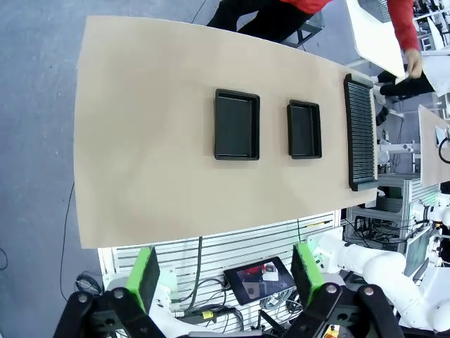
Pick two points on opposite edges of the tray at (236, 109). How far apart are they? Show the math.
Physical span ≈ 18.8 cm
Edge pixels: (236, 159), (237, 91)
Apparent span = √((237 − 236)² + (159 − 91)²) = 68 px
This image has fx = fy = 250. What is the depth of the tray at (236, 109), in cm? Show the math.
Distance from the camera = focal length × physical span ÷ apparent span = 250 × 18.8 ÷ 68 = 69.1 cm
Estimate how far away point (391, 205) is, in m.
1.971
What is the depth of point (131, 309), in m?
0.089
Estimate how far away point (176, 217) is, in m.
0.643
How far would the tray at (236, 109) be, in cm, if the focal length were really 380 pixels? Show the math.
Distance from the camera = focal length × physical span ÷ apparent span = 380 × 18.8 ÷ 68 = 105.1 cm
